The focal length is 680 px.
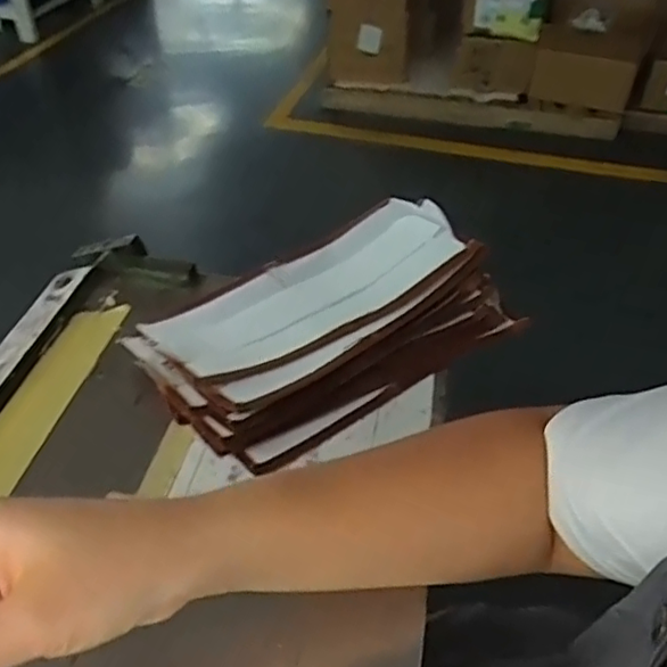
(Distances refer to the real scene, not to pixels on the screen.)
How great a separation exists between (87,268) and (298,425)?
0.230m

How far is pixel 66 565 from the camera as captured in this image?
0.232 metres

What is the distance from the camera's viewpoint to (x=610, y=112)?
2434mm

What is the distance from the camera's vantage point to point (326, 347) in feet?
1.473

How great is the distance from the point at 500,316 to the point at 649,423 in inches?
8.61

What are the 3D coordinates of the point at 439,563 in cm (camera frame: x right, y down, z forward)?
(5.2, 11.4, 33.7)

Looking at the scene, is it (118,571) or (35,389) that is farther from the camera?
(35,389)

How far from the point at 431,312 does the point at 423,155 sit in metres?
2.505

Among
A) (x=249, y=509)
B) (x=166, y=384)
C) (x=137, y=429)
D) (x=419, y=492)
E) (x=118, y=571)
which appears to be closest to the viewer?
(x=118, y=571)

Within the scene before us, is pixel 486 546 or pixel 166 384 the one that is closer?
pixel 486 546

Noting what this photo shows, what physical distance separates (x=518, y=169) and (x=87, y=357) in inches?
98.07

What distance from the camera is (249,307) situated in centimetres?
49.1

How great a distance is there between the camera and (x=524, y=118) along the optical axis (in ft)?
8.785

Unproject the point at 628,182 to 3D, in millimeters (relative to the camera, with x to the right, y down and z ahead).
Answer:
(1015, -518, 2351)

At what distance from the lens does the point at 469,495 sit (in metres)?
0.340

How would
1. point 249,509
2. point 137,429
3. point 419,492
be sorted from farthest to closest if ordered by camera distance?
point 137,429 → point 419,492 → point 249,509

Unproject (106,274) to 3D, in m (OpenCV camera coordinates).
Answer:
(-0.182, -0.047, 0.549)

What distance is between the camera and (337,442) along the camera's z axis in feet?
1.406

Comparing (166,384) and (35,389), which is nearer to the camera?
(166,384)

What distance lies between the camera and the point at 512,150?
2.705 metres

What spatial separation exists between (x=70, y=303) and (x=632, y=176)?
2.327 meters

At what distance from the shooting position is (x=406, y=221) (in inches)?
20.70
